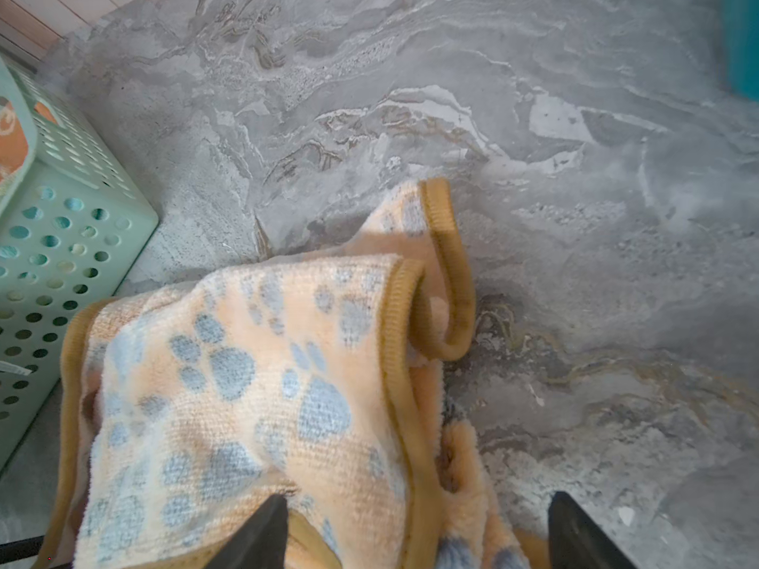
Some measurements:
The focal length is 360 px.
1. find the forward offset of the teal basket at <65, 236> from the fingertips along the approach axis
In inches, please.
7.2 in.
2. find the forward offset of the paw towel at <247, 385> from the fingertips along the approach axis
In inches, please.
2.8 in.
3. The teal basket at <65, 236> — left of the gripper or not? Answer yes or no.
Yes.
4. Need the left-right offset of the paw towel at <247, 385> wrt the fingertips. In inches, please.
Left by 3.0 in.
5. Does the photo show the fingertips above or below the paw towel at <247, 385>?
Below.
